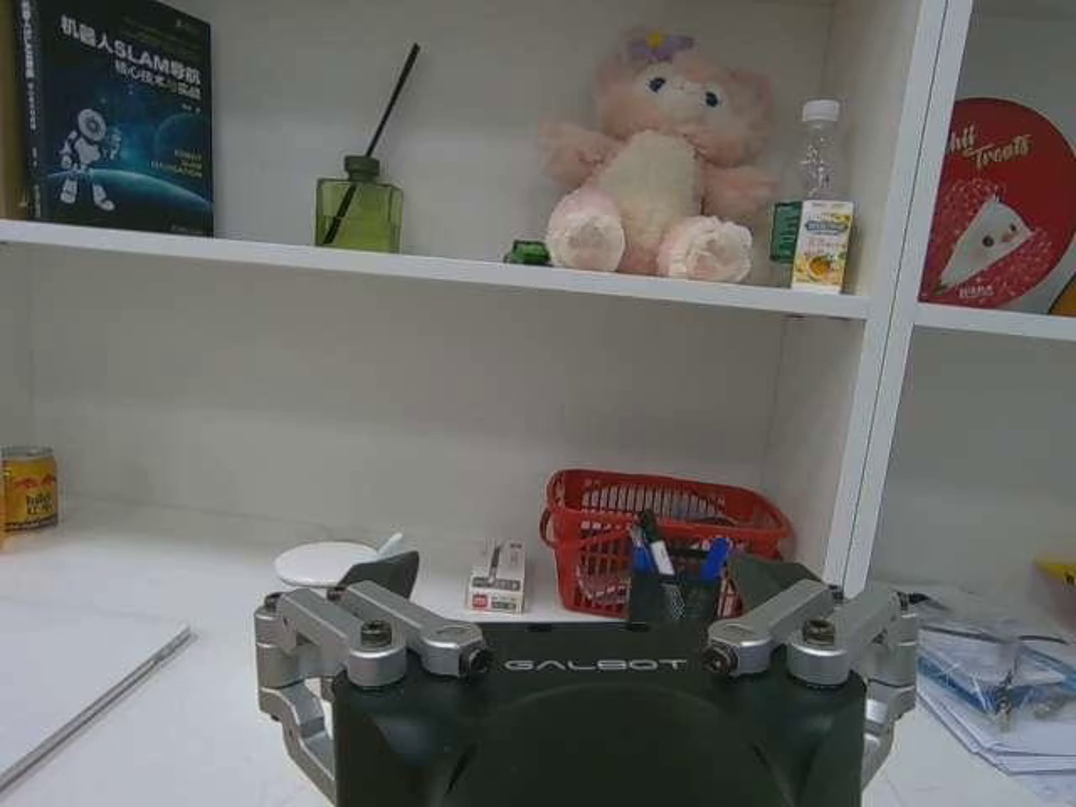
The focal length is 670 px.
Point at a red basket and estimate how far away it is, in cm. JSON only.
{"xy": [712, 511], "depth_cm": 78.7}
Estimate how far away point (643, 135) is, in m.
0.65
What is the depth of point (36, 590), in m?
0.61
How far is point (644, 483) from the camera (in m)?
0.79
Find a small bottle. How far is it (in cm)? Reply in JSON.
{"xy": [360, 209], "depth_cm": 73.9}
